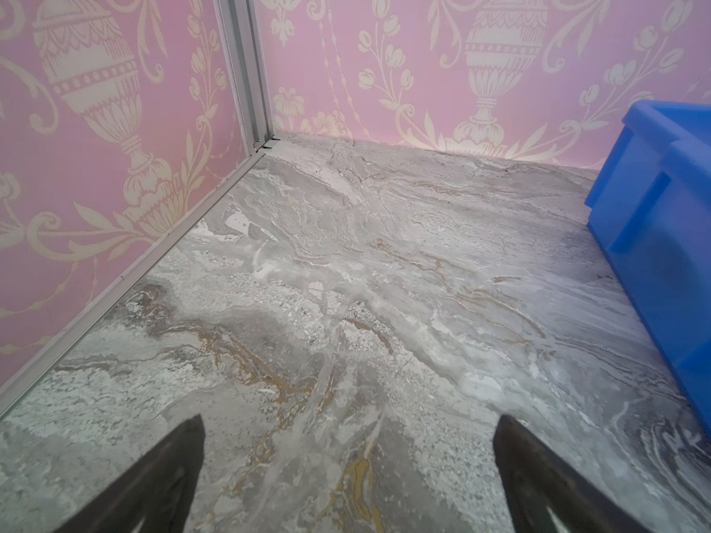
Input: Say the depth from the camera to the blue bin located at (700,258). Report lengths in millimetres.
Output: 167 millimetres
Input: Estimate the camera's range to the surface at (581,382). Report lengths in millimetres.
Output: 179 millimetres
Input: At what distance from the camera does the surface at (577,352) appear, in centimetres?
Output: 19.3 centimetres
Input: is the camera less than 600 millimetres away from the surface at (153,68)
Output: yes
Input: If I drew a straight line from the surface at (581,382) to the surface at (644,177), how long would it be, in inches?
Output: 5.6 inches
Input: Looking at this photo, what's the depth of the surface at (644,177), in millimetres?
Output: 212 millimetres
